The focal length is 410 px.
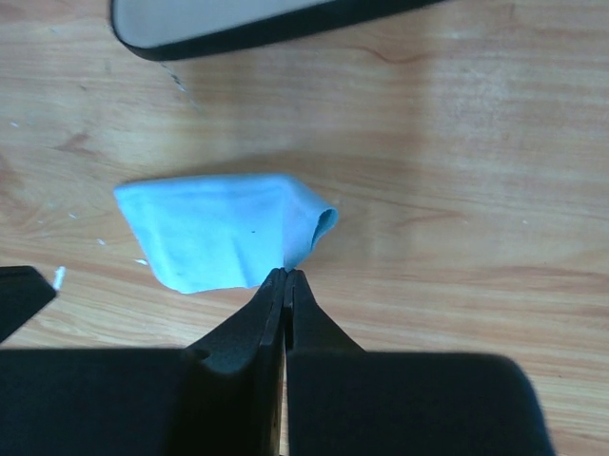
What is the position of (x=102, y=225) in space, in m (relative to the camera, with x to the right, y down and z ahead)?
(-0.112, -0.001, 0.226)

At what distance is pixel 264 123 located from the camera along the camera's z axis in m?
0.178

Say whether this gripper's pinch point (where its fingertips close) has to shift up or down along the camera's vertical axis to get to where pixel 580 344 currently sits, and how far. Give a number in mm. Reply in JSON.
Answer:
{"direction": "down", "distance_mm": 35}

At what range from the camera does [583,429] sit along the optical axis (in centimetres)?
20.6

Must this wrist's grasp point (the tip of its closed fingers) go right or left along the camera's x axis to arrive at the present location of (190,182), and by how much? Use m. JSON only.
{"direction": "left", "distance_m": 0.048}

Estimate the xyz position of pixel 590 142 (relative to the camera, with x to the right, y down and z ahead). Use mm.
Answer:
(107, -32, 151)

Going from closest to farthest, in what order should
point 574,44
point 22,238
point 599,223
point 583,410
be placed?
point 574,44 → point 599,223 → point 583,410 → point 22,238

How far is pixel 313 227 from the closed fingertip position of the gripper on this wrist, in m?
0.023

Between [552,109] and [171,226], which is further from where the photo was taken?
[171,226]

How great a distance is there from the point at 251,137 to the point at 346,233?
6.2 centimetres

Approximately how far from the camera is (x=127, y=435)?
2.9 centimetres

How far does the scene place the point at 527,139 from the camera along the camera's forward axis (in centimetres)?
15.6

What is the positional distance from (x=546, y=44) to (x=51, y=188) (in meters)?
0.242

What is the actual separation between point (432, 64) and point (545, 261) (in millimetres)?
97

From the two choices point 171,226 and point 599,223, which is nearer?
point 599,223

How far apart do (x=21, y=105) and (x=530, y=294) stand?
0.263m

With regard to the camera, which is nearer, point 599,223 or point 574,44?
point 574,44

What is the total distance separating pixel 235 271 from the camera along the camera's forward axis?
0.210 m

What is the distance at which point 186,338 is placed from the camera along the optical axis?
9.75 inches

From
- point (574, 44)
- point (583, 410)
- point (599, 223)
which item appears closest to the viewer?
point (574, 44)

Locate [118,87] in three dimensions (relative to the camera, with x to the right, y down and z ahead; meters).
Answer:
(-0.086, -0.065, 0.188)

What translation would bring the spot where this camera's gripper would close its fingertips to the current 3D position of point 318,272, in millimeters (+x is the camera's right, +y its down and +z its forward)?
(13, 3, 55)

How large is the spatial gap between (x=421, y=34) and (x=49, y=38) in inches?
6.52

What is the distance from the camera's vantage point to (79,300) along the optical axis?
257 millimetres

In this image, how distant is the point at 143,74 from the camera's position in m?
0.183

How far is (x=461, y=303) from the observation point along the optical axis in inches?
7.58

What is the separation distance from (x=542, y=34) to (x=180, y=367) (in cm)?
16.3
